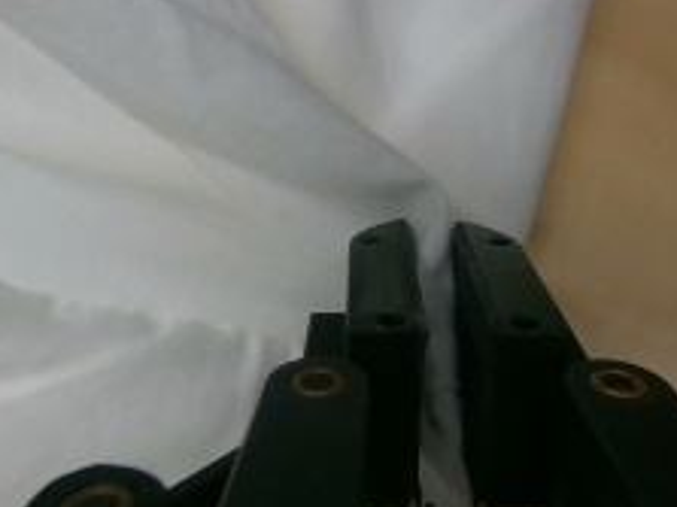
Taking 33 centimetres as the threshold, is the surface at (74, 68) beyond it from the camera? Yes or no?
No
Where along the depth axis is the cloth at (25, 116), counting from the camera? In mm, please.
~158 millimetres
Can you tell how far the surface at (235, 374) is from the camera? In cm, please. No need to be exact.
~11 centimetres
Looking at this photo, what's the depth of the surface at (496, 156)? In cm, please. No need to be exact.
~13 centimetres
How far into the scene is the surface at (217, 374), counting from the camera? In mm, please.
~113 millimetres
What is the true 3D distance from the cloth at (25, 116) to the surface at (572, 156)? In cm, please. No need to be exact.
~13 centimetres
